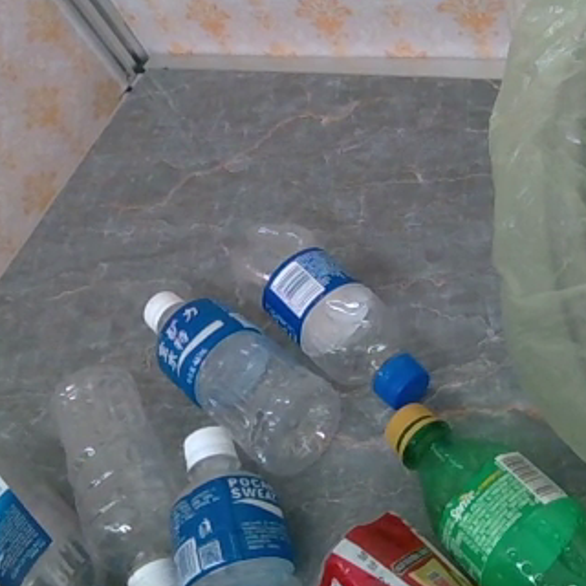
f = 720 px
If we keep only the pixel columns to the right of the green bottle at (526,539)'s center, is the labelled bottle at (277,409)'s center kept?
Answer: no
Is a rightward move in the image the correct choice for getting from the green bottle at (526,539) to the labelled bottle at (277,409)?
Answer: no
